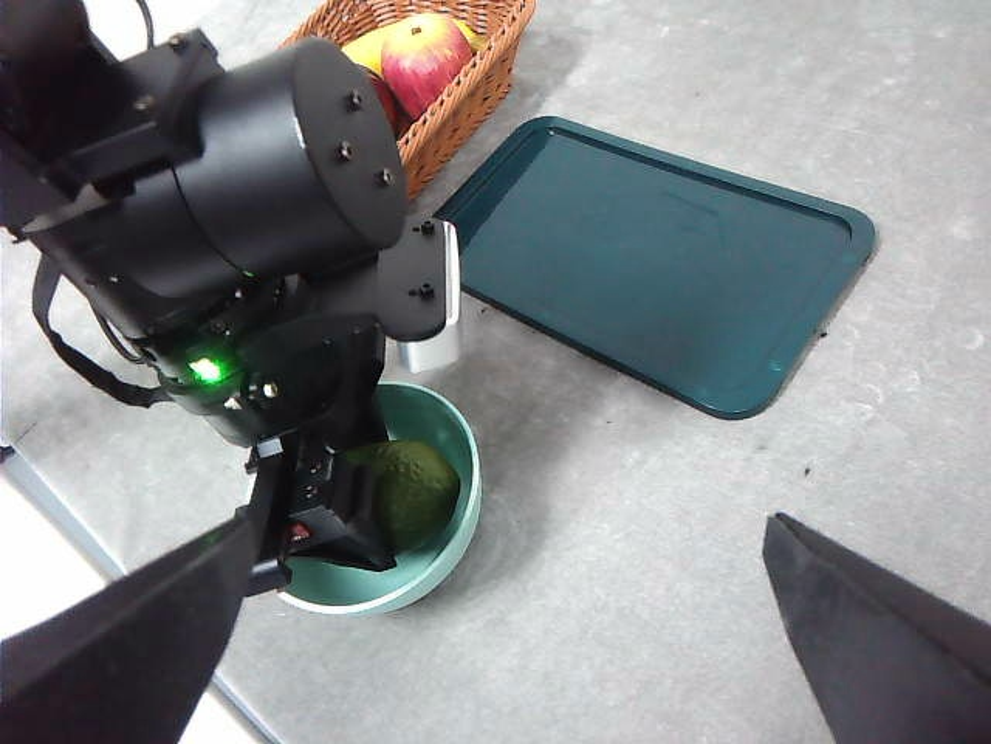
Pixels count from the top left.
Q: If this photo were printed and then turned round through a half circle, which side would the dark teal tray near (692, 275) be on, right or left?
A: Left
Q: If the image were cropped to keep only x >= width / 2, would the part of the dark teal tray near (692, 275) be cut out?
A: No
